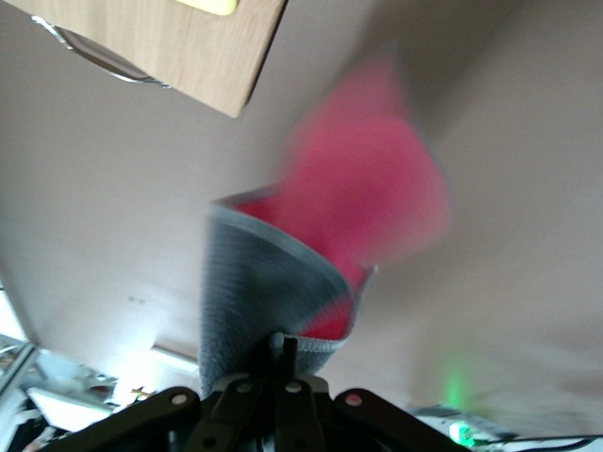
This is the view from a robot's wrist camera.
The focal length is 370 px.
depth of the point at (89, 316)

0.800 meters.

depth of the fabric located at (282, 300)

0.148 meters.

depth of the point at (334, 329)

0.155 meters.

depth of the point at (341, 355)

0.664 meters.

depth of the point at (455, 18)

0.231 meters.

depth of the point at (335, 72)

0.274 meters.

